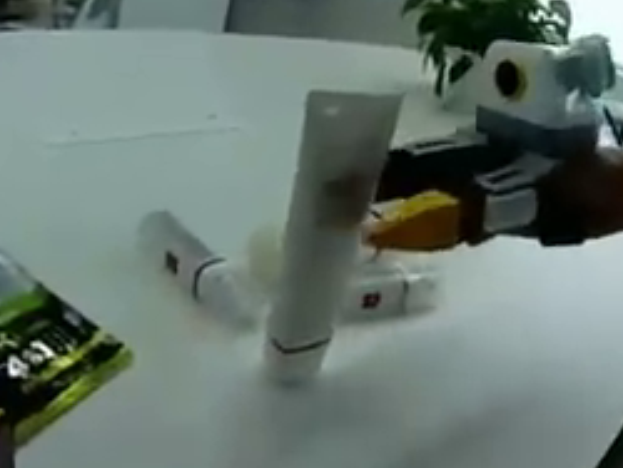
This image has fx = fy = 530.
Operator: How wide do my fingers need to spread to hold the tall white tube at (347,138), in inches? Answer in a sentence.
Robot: A gripper closing on the tall white tube at (347,138) needs an opening of about 1.5 inches.
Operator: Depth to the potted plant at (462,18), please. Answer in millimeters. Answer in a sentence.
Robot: The camera sees the potted plant at (462,18) at a depth of 1052 millimeters.
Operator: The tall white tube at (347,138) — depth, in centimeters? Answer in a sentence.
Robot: Measured from the camera, the tall white tube at (347,138) is 25.4 centimeters away.
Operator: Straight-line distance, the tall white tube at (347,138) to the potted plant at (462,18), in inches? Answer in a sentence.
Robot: The direct distance between the tall white tube at (347,138) and the potted plant at (462,18) works out to 35.4 inches.
